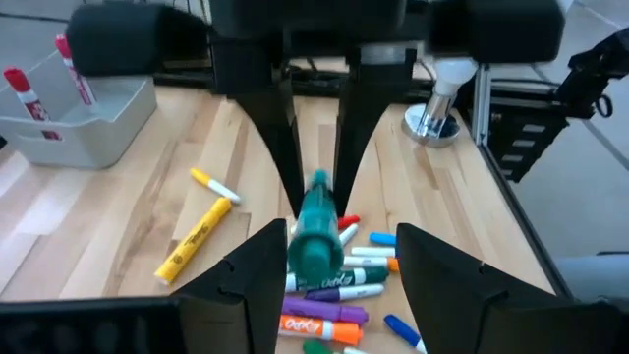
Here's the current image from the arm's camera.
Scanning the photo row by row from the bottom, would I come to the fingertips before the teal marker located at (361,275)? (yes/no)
No
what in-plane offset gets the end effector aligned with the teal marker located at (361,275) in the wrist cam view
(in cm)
Right by 4 centimeters, then down by 16 centimeters
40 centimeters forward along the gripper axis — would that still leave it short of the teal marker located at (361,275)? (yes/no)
No
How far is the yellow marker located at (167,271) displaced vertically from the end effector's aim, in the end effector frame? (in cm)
Down by 15 centimeters
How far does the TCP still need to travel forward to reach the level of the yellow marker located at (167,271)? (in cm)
Around 18 centimeters
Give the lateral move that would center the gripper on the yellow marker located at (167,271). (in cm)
Left by 17 centimeters
